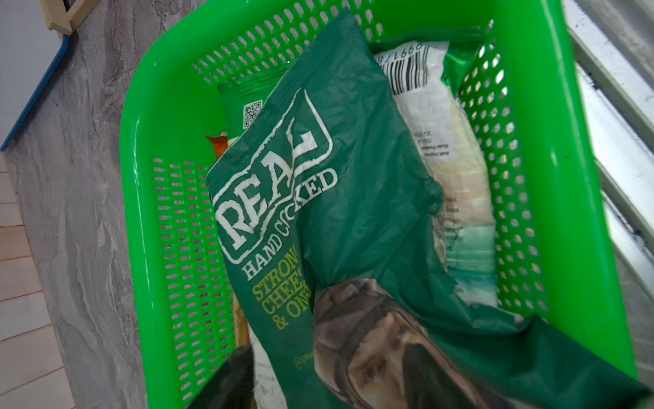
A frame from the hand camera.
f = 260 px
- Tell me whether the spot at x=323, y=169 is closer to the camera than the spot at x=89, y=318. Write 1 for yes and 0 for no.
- 1
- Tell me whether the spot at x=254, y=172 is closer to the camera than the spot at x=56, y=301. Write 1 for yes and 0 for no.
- 1
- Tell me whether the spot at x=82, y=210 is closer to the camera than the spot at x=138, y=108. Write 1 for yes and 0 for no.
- 0
